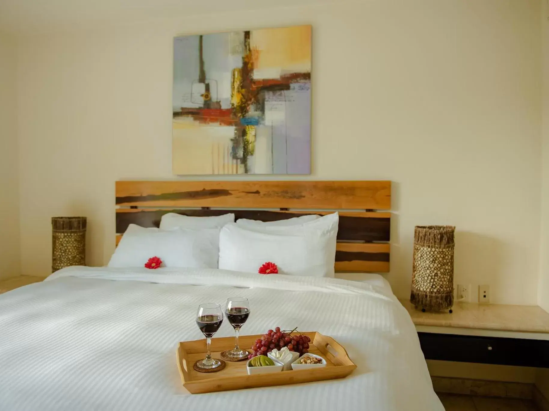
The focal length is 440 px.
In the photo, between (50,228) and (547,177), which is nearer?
(547,177)

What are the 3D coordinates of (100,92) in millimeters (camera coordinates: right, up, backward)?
(-1331, 868, -3314)

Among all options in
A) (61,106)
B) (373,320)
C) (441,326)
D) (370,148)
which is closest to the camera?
(373,320)

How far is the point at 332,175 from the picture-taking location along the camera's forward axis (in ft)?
9.69

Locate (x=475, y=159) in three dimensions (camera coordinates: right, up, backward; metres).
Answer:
(1.25, 0.29, -2.74)

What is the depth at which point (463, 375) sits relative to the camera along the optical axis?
2777 mm

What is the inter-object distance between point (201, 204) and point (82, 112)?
123 cm

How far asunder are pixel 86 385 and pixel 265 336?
538mm

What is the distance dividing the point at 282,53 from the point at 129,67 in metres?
1.18

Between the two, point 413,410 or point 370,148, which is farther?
point 370,148

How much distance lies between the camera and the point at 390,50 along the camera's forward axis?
285 cm

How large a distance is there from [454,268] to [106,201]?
99.2 inches

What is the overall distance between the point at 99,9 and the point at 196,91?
86 centimetres

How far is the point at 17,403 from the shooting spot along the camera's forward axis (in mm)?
1147

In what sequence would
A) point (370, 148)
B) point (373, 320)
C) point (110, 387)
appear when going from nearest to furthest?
point (110, 387) < point (373, 320) < point (370, 148)

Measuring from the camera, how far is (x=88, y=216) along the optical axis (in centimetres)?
336

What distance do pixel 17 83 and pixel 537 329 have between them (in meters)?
3.97

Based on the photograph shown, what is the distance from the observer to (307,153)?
9.66ft

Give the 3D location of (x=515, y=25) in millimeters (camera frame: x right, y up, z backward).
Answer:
(1455, 1089, -2669)

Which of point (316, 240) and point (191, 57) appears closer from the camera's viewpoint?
point (316, 240)

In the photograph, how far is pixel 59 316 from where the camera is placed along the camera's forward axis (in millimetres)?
1768

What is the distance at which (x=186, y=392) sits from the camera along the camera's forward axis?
1.18 m

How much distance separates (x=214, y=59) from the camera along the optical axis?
10.1 feet
